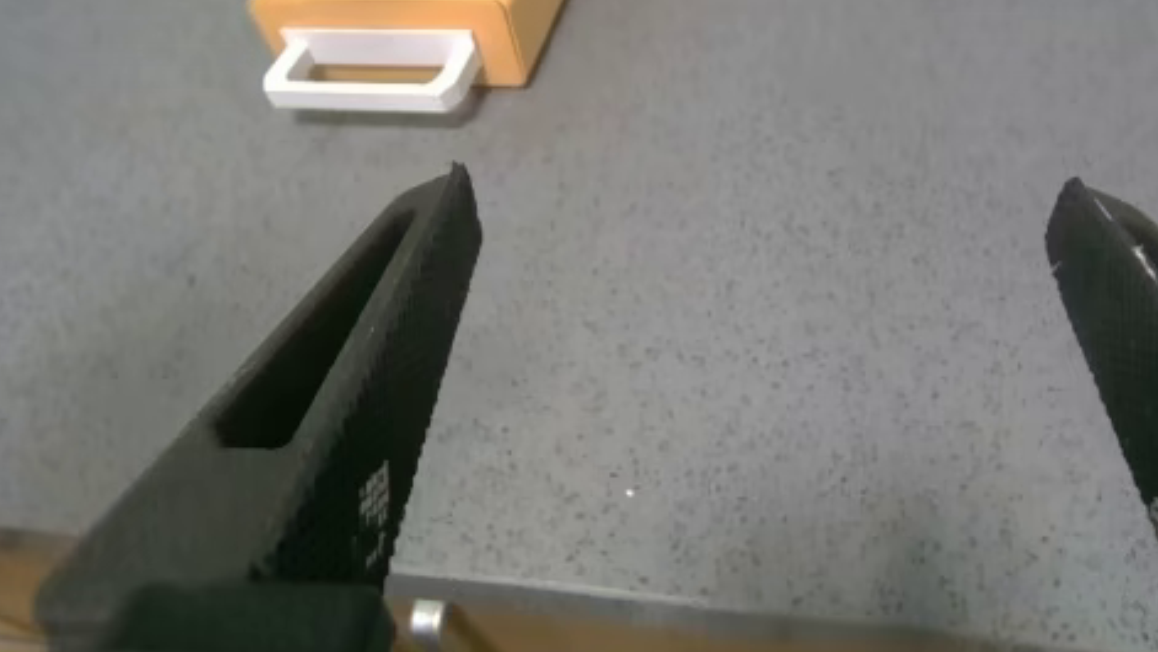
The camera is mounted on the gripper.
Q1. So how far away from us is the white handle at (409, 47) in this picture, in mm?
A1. Relative to the camera, the white handle at (409, 47) sits at a depth of 574 mm.

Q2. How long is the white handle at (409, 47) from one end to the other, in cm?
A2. Along its longest axis, the white handle at (409, 47) measures 15.3 cm.

